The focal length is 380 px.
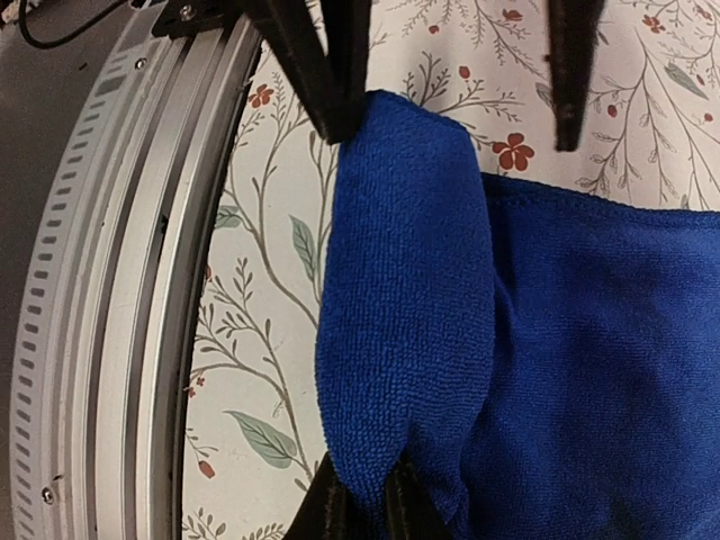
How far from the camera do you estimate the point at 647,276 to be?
12.2cm

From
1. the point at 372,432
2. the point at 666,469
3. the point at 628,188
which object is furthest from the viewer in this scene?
the point at 628,188

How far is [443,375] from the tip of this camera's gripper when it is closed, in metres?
0.034

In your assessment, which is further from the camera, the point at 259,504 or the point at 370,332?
the point at 259,504

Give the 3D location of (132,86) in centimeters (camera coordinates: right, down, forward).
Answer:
(-15.3, -12.1, 20.5)

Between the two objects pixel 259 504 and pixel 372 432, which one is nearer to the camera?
pixel 372 432

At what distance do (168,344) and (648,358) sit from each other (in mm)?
200

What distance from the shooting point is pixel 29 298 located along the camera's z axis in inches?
6.93

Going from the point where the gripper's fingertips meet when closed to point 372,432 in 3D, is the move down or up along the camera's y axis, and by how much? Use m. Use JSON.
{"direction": "up", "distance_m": 0.019}

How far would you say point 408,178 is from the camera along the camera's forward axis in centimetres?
9.6

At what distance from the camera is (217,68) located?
0.195 m

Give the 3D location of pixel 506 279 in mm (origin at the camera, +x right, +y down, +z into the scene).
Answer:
(54, 4, 135)

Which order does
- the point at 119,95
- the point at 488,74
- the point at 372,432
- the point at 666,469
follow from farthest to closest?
the point at 119,95 → the point at 488,74 → the point at 666,469 → the point at 372,432

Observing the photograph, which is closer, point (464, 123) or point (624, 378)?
point (624, 378)

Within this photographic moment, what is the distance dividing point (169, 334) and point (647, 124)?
253 millimetres

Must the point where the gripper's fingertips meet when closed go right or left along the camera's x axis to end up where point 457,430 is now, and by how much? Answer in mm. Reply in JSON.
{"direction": "right", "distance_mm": 23}

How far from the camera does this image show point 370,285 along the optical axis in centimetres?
8.3

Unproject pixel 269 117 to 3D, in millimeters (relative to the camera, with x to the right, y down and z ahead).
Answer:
(-46, -75, 178)

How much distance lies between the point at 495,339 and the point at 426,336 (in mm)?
56

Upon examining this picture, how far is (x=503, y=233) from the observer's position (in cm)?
13.9

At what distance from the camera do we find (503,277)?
0.135 meters

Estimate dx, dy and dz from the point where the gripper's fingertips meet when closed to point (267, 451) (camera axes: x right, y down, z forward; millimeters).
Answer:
(-39, 21, 44)

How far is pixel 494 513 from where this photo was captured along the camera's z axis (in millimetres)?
110

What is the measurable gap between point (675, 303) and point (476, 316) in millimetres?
97

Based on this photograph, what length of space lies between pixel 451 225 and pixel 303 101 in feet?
0.168

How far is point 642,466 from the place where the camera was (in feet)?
0.340

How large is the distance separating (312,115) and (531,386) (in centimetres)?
11.4
